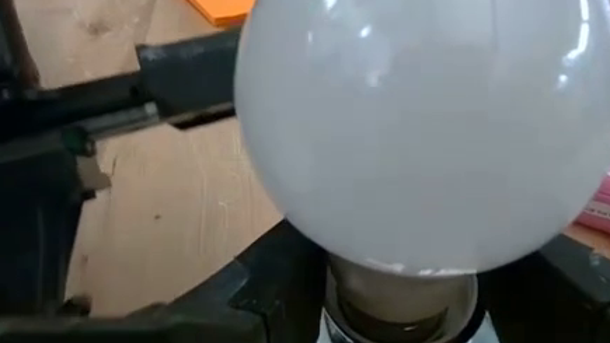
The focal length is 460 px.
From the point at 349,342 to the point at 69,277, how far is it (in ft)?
0.441

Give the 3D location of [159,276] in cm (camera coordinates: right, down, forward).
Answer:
(-5.6, 4.1, 18.8)

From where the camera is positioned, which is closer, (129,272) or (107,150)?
(129,272)

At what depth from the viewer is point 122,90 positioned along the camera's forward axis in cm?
13.2

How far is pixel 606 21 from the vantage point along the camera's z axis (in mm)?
55

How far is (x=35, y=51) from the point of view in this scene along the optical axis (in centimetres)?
27.5

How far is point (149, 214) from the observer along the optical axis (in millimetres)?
207

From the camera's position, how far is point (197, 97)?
5.08 inches

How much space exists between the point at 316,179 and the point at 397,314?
3.7 cm

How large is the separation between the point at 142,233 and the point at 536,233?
0.566 ft

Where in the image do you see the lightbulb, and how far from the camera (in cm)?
[431,79], 5.4 cm

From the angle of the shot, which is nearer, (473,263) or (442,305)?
(473,263)

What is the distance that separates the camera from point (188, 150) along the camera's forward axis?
0.237m

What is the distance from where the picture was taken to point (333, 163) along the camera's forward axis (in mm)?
61

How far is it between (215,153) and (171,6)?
15.2 cm

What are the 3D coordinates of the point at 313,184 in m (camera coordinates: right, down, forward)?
(0.001, 0.002, 0.063)

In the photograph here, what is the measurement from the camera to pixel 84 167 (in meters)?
0.131
